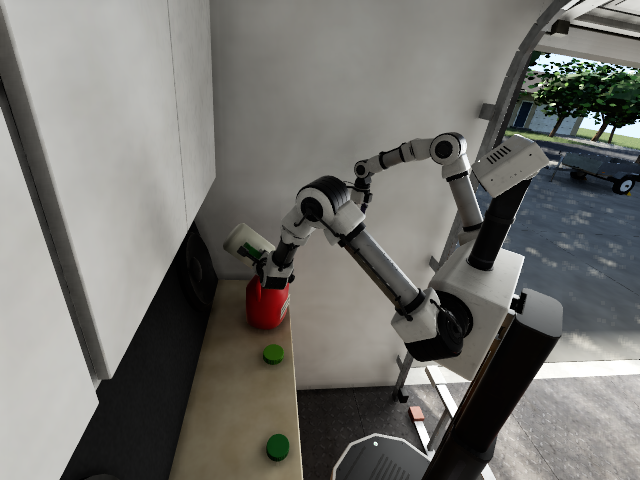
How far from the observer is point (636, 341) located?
2901 mm

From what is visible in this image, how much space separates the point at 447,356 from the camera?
0.625 metres

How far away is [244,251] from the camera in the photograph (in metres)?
0.916

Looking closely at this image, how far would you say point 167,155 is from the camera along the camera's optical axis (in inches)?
24.23

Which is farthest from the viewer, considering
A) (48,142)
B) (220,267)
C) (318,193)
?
(220,267)

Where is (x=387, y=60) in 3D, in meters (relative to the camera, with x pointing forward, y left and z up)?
(1.171, -0.257, 0.682)

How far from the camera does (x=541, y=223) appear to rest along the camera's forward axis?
5.531 m

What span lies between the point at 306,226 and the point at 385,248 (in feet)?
3.204

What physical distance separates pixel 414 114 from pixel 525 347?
960 mm

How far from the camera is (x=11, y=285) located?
0.245 m

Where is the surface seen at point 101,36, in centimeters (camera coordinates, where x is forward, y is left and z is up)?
(36.0, 25.5, 23.8)

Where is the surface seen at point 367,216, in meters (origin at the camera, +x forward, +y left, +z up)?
(1.480, -0.228, 0.113)

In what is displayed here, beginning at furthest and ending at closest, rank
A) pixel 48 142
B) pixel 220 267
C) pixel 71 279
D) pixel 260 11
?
pixel 220 267
pixel 260 11
pixel 71 279
pixel 48 142

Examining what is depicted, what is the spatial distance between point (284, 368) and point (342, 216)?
0.710 meters

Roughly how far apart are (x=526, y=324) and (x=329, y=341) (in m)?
1.288

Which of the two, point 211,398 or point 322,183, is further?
point 211,398

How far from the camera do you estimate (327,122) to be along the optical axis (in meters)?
1.248

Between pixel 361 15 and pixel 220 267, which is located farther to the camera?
pixel 220 267

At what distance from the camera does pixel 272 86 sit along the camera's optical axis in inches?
45.63

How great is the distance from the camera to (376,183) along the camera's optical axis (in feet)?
4.609

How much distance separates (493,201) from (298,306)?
118.5cm

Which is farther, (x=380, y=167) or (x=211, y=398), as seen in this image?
(x=380, y=167)

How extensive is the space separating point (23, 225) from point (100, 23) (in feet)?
0.851
